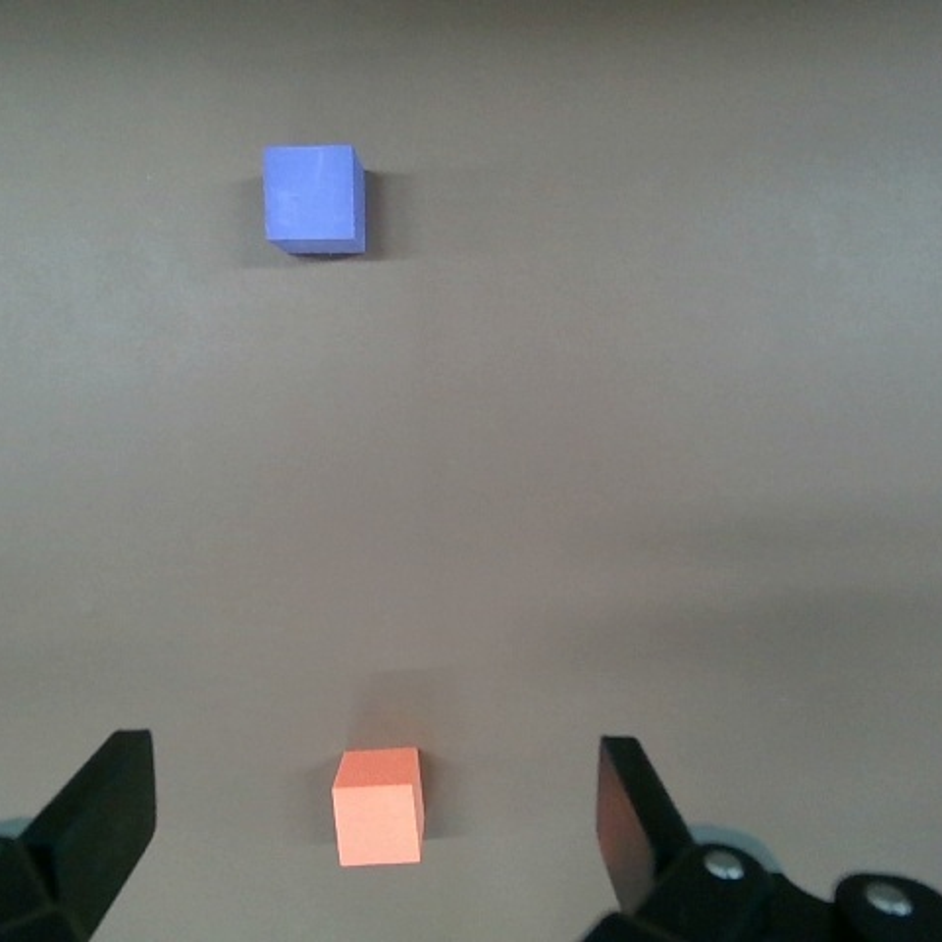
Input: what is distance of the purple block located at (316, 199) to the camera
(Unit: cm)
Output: around 50.1 cm
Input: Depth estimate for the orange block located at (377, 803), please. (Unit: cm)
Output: around 56.4 cm
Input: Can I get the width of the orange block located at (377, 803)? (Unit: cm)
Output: around 6.6 cm
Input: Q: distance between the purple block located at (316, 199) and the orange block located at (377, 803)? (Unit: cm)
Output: around 43.4 cm
